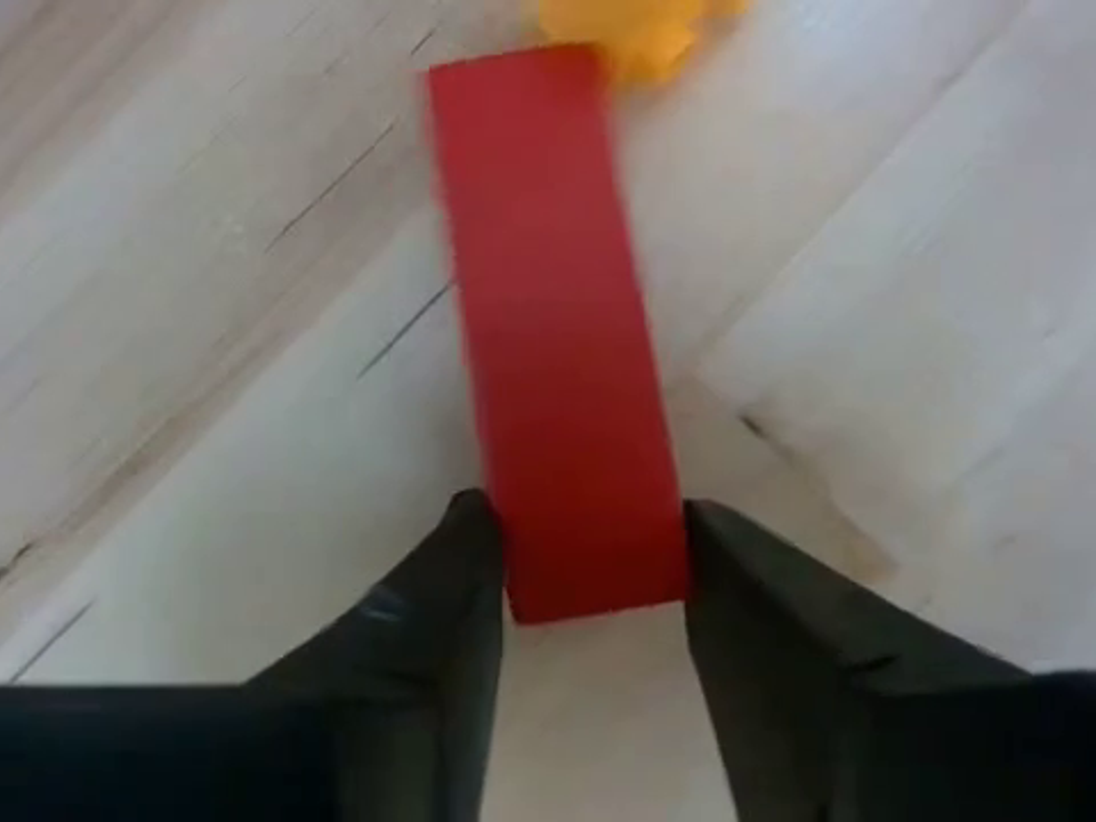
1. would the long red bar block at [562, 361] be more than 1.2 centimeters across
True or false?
True.
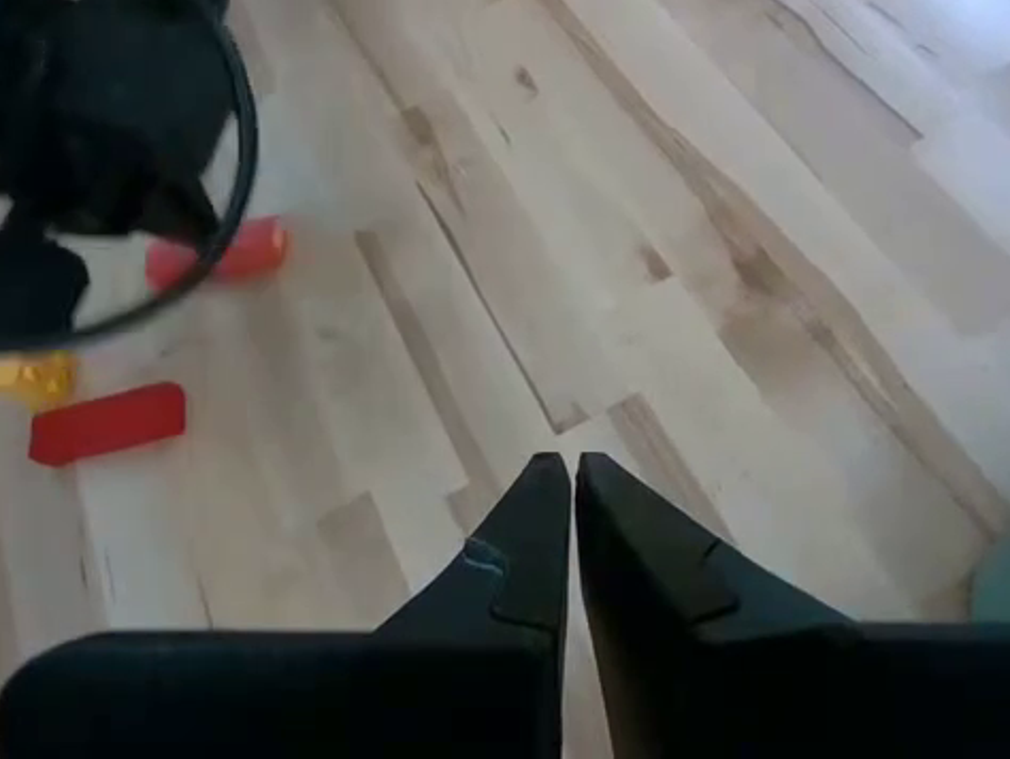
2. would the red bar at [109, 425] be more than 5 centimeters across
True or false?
False.
